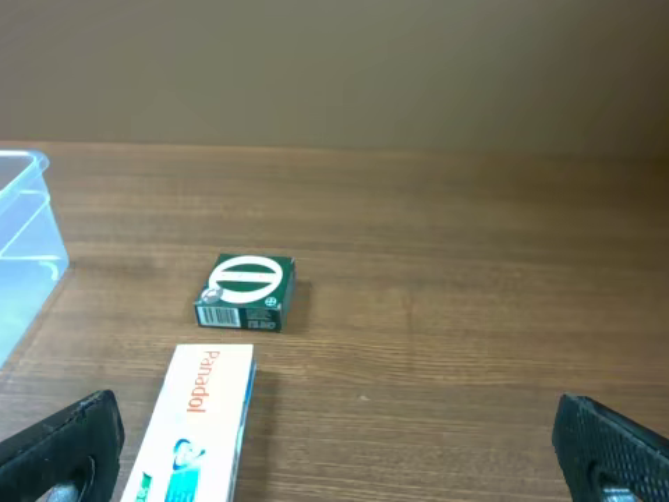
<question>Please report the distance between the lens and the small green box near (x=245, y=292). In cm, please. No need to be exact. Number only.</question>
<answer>34</answer>
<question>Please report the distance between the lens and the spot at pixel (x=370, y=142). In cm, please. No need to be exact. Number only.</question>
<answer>62</answer>
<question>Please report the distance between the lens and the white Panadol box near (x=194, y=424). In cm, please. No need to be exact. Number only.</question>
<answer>25</answer>
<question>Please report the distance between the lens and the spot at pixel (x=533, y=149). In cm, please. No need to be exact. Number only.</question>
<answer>62</answer>
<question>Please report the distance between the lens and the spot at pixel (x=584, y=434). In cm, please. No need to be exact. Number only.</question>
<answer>8</answer>
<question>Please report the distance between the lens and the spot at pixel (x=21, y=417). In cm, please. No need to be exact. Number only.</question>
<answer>28</answer>
